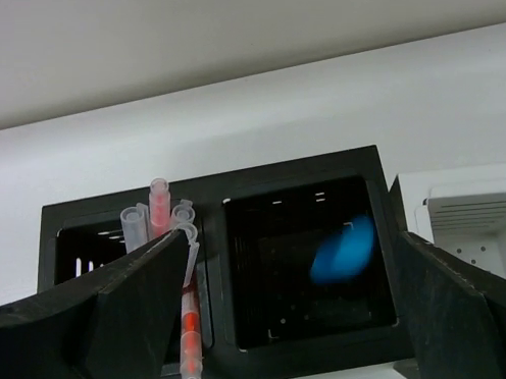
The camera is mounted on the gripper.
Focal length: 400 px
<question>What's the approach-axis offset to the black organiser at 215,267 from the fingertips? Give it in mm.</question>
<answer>17 mm</answer>
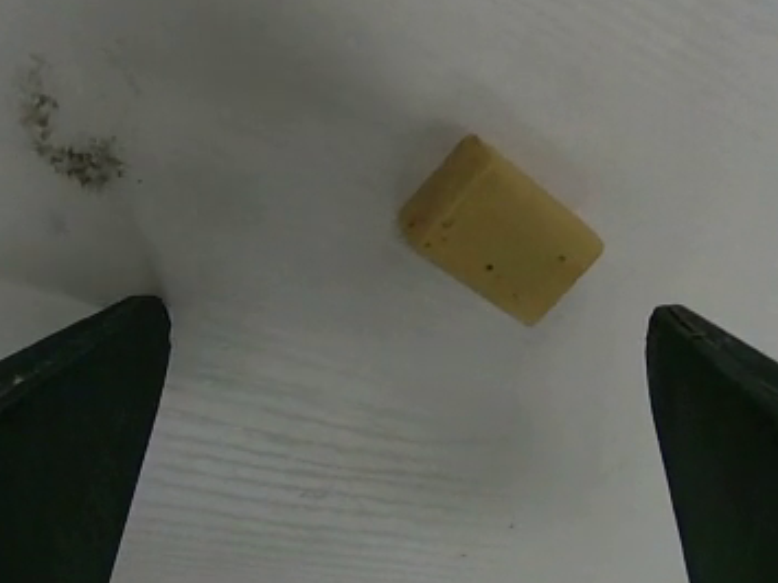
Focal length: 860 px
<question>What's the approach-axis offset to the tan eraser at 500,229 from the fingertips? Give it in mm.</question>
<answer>12 mm</answer>
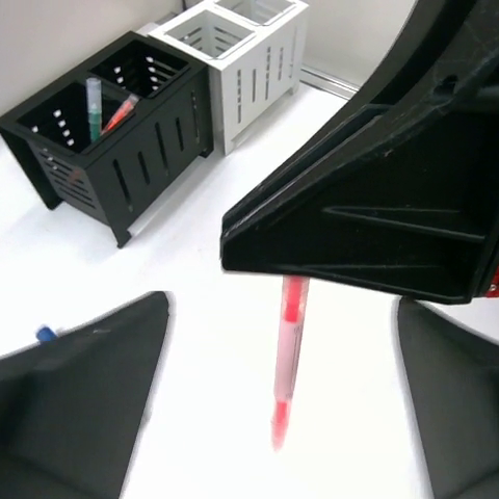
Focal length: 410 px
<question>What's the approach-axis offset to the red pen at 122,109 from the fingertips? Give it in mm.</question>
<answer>270 mm</answer>
